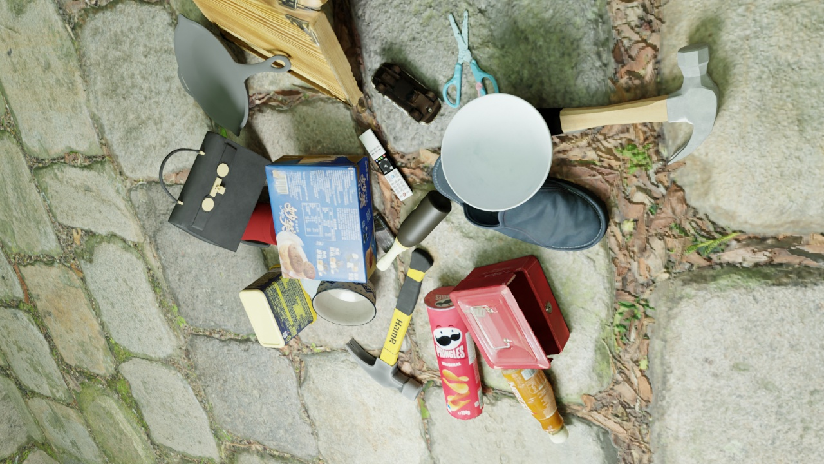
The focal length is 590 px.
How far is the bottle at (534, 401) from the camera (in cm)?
97.5
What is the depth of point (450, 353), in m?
0.978
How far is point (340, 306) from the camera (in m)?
1.029
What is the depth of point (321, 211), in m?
0.953
